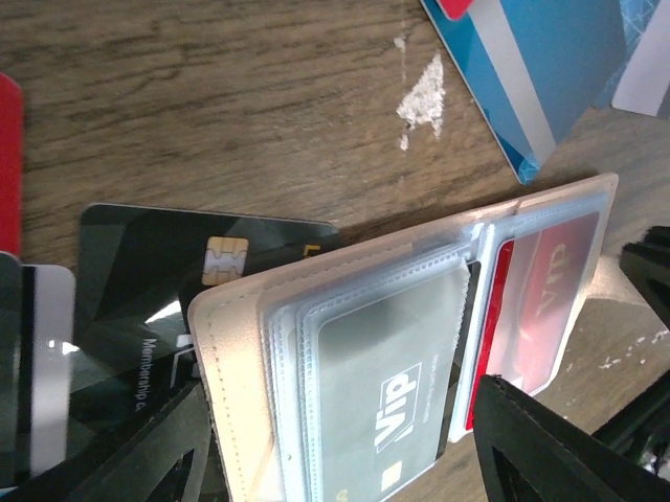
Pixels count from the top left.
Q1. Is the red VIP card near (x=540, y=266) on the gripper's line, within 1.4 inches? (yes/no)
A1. No.

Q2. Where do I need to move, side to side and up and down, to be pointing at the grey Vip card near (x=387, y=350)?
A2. Right 0.5 inches, then up 0.2 inches.

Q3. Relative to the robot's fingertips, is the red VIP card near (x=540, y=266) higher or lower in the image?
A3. Higher.

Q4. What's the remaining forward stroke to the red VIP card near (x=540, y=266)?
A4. ~2.1 inches.

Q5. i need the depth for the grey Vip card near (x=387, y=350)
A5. ~4.2 inches.

